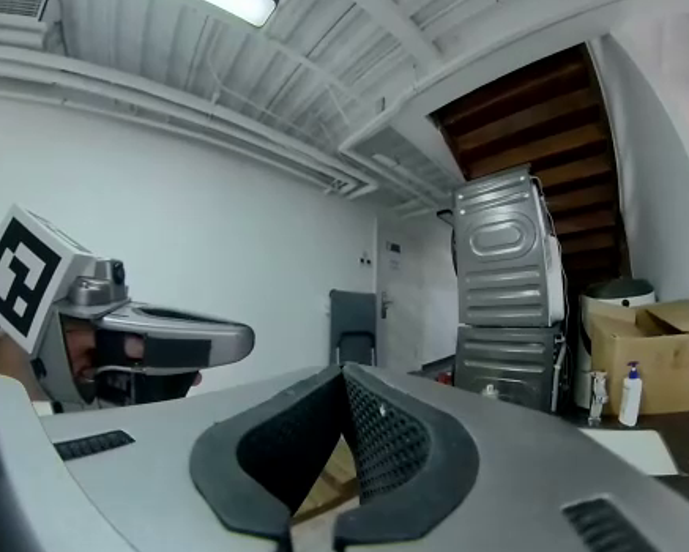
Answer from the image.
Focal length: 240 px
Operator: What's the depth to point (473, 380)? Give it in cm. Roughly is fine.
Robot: 113
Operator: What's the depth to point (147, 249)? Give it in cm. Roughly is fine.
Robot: 142
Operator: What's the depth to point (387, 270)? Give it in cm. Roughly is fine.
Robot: 309
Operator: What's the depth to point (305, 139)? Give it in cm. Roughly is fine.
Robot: 215
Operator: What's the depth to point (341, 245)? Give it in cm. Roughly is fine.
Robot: 261
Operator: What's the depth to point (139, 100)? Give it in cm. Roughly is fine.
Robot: 111
